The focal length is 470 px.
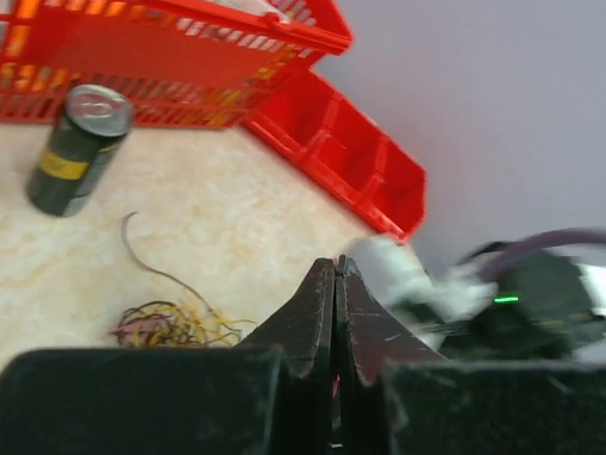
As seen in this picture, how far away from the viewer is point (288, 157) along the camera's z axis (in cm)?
75.6

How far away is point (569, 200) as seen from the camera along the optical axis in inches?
29.91

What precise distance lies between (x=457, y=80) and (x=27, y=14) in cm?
70.4

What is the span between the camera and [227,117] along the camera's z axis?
0.661 m

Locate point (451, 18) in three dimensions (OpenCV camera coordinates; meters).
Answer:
(0.276, -0.388, 0.829)

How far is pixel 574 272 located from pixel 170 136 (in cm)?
51.9

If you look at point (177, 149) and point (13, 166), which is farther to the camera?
point (177, 149)

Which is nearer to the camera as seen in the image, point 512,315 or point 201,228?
point 512,315

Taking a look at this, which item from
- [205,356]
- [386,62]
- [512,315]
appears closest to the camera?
[205,356]

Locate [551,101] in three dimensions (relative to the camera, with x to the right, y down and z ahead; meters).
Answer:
(0.420, -0.212, 0.747)

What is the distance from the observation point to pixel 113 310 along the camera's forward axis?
0.483m

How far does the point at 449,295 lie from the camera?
23.0cm

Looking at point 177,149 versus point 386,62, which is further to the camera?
point 386,62

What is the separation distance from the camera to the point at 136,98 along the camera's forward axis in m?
0.535

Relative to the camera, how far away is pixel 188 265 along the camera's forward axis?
1.845ft

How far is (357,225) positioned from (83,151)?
0.496 meters

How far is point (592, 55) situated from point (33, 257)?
0.812 meters

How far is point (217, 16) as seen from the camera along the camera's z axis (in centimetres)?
42.5

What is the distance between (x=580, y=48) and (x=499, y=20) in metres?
0.145

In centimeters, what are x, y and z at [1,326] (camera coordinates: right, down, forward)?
(-25.8, 8.5, 41.7)

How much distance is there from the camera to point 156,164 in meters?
0.596

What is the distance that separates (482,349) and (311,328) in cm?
23.1

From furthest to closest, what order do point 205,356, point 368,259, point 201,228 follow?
point 201,228
point 368,259
point 205,356
